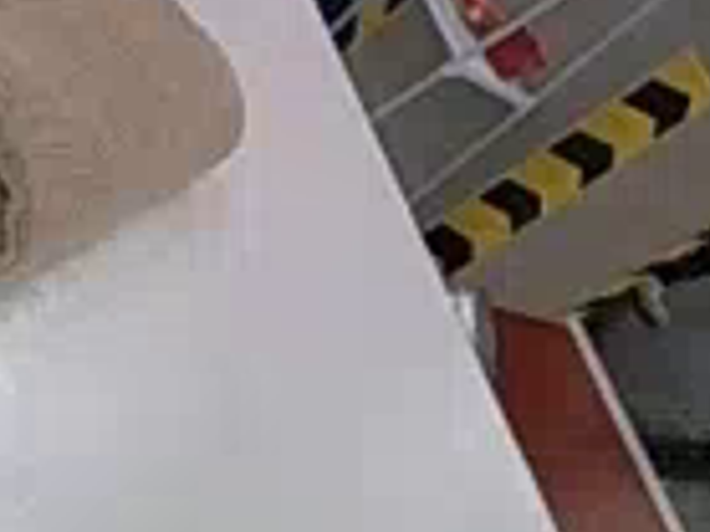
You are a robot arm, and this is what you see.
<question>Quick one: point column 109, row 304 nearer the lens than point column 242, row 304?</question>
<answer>Yes.</answer>
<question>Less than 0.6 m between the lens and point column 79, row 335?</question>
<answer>Yes.</answer>
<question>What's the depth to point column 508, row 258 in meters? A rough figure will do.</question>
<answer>2.7 m.</answer>
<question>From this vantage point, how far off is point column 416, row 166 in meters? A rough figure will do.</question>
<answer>2.6 m.</answer>
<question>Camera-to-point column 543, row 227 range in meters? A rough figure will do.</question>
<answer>2.6 m.</answer>
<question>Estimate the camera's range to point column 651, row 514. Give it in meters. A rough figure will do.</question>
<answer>3.0 m.</answer>
